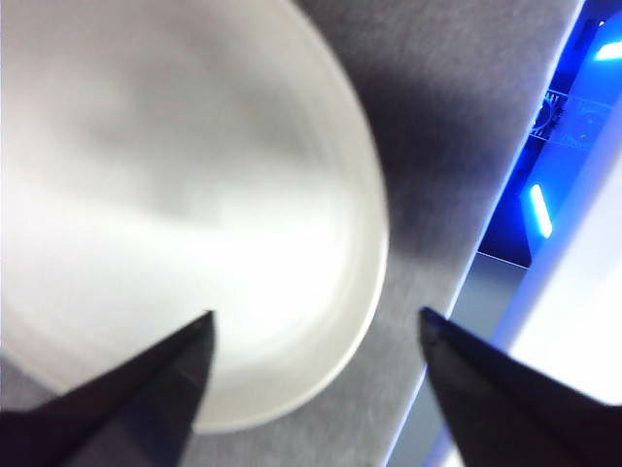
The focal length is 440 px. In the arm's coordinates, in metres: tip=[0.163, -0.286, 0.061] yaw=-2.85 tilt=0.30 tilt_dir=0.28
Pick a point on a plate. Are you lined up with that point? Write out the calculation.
Plate: pixel (190, 169)
Where the gripper would land: (349, 287)
Offset right in the picture ≈ -0.061 m
Offset up in the picture ≈ 0.037 m
Picture right, in the arm's axes = (cos(yaw), sin(yaw)) = (cos(-2.85), sin(-2.85)) = (-0.958, -0.287)
Picture up, in the arm's axes = (-sin(yaw), cos(yaw)) = (0.287, -0.958)
Move = offset right × picture right + offset up × picture up = -0.061 × (-0.958, -0.287) + 0.037 × (0.287, -0.958) = (0.069, -0.018) m
New position = tip + move = (0.163, -0.286) + (0.069, -0.018) = (0.232, -0.304) m
Distance to move = √(0.069² + (-0.018)²) = 0.071 m
Lined up (within 0.02 m)? 0.071 ≥ 0.02, so no
